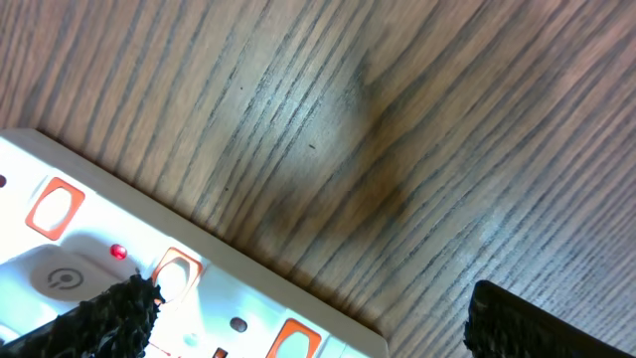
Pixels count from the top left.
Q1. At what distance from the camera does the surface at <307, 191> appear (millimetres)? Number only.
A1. 135

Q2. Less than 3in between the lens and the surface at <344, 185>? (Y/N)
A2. N

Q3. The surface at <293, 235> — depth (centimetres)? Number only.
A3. 14.0

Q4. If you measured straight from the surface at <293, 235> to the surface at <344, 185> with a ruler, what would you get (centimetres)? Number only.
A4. 3.1

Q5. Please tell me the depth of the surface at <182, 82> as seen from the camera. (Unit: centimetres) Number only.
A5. 13.2

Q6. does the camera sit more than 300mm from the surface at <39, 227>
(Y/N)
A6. N

